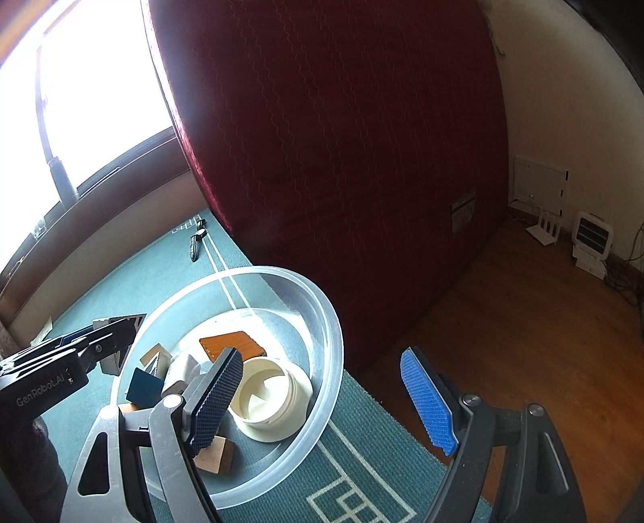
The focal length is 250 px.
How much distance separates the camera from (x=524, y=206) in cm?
127.5

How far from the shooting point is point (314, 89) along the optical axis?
0.415 m

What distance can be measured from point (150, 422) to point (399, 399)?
0.868 metres

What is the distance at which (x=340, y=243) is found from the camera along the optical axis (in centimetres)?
61.9

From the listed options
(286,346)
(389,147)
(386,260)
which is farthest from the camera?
(386,260)

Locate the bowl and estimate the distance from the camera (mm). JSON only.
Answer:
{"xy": [333, 322], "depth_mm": 167}

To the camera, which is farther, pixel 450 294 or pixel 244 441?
pixel 450 294

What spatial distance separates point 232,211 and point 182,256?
0.439 feet

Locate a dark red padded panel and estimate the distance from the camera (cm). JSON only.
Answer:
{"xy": [343, 141], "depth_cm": 50.6}

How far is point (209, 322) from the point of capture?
9.83 inches

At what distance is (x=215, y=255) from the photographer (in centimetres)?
36.7

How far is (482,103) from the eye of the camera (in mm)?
771

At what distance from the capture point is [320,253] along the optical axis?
0.597m

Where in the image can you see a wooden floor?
(543,322)

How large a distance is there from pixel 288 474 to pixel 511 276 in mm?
1368

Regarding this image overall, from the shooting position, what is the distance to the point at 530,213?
124.4cm

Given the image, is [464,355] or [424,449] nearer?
[424,449]

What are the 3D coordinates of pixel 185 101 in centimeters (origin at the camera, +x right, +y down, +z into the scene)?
(-25.5, -33.4, 31.1)

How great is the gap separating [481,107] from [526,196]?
2.747 ft

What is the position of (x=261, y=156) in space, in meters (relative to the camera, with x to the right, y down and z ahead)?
(-0.123, -0.250, 0.434)
